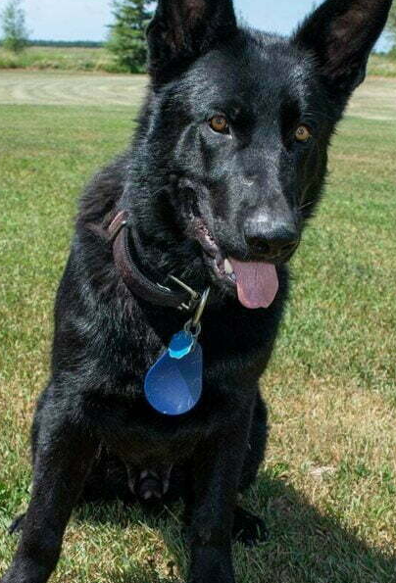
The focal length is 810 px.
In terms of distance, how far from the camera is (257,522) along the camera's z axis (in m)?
2.96

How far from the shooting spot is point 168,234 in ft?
7.96

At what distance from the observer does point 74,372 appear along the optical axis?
93.2 inches

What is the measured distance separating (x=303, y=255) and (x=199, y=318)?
4895 mm

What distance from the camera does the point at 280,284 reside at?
2.66m

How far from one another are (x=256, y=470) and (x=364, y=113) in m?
34.1

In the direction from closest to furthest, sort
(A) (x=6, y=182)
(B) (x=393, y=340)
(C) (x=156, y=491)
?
1. (C) (x=156, y=491)
2. (B) (x=393, y=340)
3. (A) (x=6, y=182)

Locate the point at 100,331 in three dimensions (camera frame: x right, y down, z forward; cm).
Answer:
(-29, 12, 238)

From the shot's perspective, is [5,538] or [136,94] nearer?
[5,538]

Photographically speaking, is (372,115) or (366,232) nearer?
(366,232)

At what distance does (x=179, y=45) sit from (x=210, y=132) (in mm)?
342

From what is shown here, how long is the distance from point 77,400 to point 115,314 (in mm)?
272

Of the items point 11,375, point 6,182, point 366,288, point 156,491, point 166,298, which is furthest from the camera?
point 6,182

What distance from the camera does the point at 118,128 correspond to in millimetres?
20575

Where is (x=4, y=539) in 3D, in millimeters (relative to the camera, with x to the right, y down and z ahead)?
(-651, 834, 2745)

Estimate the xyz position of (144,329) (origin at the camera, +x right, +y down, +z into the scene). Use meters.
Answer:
(-0.16, 0.11, 2.41)

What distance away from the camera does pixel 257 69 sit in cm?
241

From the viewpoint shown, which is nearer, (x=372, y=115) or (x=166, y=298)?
(x=166, y=298)

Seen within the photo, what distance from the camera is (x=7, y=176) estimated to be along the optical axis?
36.5ft

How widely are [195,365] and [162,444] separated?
0.90 ft

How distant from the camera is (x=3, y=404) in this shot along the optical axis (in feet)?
12.4

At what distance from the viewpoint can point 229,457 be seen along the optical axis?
2.56 meters

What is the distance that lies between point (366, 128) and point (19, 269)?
834 inches
